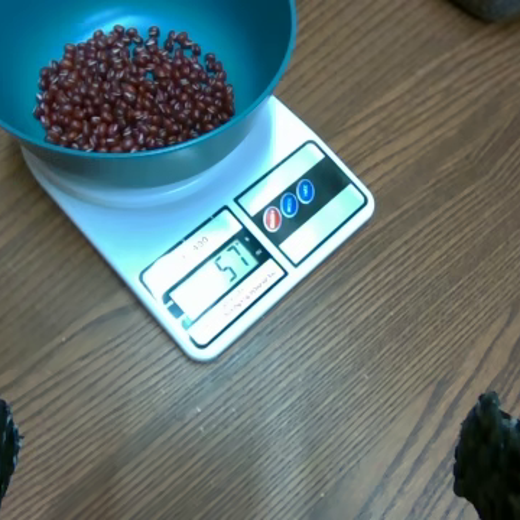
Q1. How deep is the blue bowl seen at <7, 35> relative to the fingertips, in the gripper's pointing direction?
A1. About 21.5 centimetres.

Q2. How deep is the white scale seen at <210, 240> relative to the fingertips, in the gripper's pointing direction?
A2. About 18.1 centimetres.

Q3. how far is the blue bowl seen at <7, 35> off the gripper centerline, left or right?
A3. 13.2 centimetres left.

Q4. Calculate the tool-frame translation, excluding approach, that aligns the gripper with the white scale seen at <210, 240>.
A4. 2.1 centimetres left; 3.8 centimetres down.

